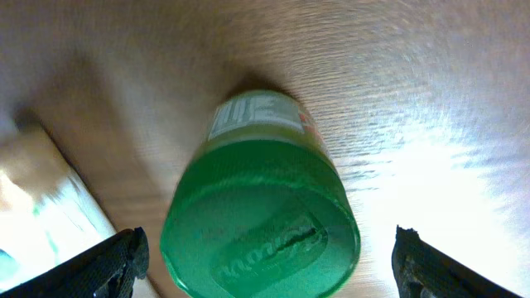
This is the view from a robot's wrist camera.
(1) How far vertically does the green-lidded jar sit from the gripper's forward line, in the gripper's own frame, in cm? Tell me briefly.
Solution: Estimate: 0.9cm up.
